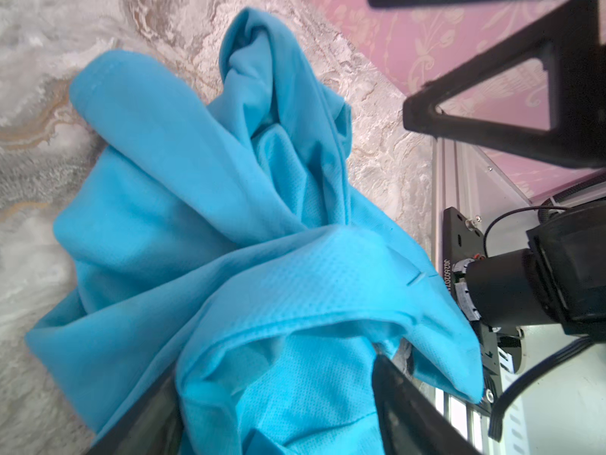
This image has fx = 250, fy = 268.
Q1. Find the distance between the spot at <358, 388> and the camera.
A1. 15.5 centimetres

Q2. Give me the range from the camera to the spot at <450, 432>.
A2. 6.4 centimetres

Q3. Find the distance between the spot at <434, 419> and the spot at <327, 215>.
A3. 9.8 centimetres

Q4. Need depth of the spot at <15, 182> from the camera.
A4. 11.3 centimetres

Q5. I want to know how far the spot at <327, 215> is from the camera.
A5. 14.9 centimetres

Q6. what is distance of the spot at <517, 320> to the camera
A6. 24.3 centimetres

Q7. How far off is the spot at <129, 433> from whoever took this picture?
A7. 5.9 centimetres

